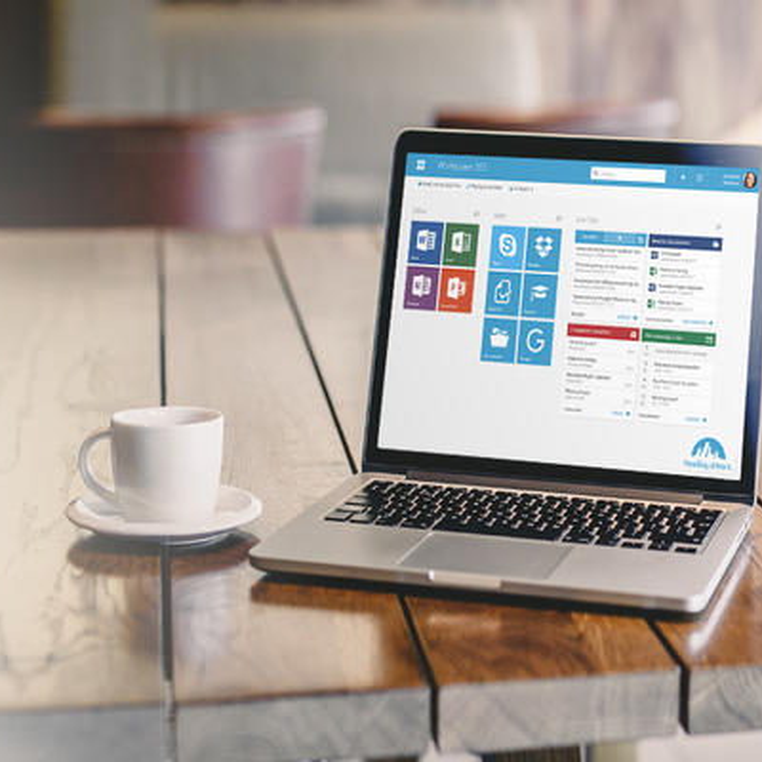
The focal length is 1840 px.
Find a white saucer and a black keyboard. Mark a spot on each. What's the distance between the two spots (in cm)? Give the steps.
White saucer: at (166, 534), depth: about 126.1 cm
Black keyboard: at (530, 515), depth: about 130.0 cm
Gap in the image plane: about 25.1 cm
Depth gap = 130.0 - 126.1 = 3.9 cm
Straight-line distance = sqrt(gap in the image plane^2 + depth gap^2) = sqrt(25.1^2 + 3.9^2) = 25.4 cm
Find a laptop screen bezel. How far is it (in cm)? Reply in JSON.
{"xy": [578, 153], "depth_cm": 139.6}
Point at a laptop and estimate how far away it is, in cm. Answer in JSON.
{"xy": [557, 374], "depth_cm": 136.8}
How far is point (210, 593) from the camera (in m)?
1.205
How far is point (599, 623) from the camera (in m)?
1.164
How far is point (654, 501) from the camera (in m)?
1.332
